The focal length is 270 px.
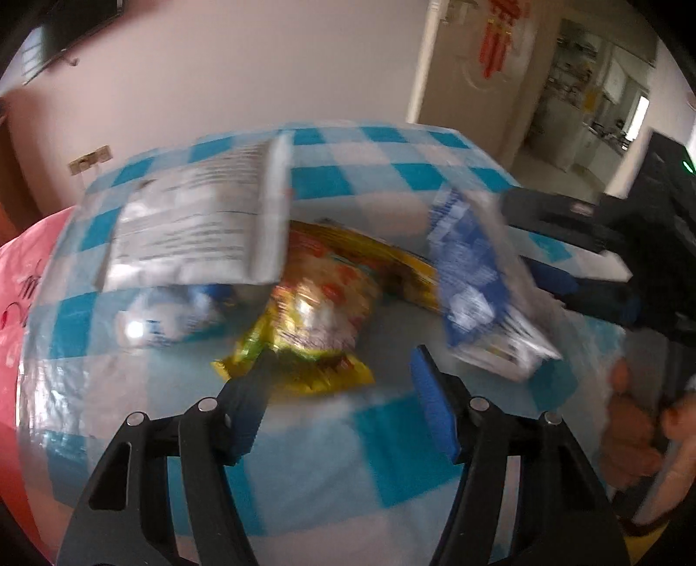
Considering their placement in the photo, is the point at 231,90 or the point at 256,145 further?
the point at 231,90

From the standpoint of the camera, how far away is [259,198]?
0.395ft

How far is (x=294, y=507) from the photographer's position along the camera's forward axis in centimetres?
9.2

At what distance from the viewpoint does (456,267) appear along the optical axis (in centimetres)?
12.3

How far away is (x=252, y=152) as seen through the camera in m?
0.136

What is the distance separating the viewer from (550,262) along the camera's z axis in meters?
0.209

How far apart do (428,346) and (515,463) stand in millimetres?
96

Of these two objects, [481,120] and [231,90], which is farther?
[481,120]

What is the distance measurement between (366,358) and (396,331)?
2.6 cm

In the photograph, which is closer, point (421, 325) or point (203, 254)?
point (203, 254)

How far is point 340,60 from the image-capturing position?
92.2 centimetres

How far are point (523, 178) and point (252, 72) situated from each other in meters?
2.158

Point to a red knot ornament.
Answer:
(498, 39)

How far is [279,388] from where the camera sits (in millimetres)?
127

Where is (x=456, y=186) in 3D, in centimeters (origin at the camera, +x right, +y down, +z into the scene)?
(12.3, -10.7, 26.1)

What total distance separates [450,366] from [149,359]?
0.180 metres

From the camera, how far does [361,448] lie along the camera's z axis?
0.372ft

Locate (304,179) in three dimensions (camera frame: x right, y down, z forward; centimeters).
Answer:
(-3.7, -9.8, 23.6)
